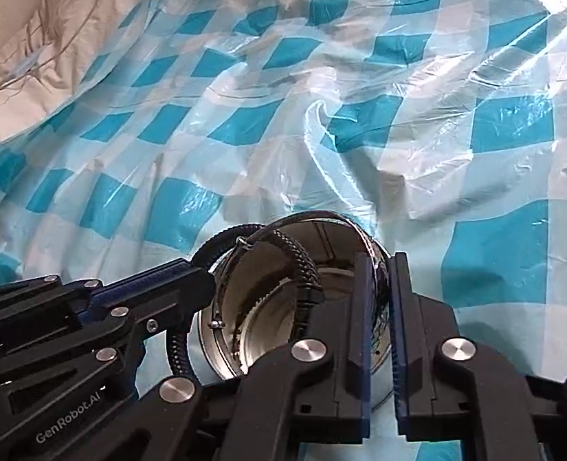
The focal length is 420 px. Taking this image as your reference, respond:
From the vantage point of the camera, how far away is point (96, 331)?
0.135 m

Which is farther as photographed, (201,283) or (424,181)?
(424,181)

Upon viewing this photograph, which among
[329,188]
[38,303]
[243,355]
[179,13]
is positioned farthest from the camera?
[179,13]

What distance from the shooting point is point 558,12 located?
10.80 inches

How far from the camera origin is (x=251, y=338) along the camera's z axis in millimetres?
222

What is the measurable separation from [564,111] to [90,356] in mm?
282

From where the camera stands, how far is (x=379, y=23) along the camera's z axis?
1.289 ft

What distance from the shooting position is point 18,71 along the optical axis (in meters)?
0.586

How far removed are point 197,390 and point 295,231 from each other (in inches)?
6.10

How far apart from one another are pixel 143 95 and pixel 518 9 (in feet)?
1.406

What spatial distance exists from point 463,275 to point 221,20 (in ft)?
1.634

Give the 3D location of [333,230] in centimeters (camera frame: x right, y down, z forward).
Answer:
(2.6, 0.0, 21.6)

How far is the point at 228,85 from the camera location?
0.421 m

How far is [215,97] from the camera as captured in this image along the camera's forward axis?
406mm

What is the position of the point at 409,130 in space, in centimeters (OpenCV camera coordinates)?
(8.7, -6.8, 27.7)

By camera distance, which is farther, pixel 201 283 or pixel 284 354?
pixel 201 283

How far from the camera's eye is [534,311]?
0.532 feet

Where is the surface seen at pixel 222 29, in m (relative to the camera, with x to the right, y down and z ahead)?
(-0.091, -0.262, 0.521)

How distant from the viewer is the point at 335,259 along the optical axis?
0.222 meters

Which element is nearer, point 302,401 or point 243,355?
point 302,401

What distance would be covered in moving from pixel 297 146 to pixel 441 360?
0.801ft

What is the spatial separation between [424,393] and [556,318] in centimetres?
12.3

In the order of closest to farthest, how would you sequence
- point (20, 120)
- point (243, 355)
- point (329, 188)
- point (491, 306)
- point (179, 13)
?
point (491, 306)
point (243, 355)
point (329, 188)
point (20, 120)
point (179, 13)
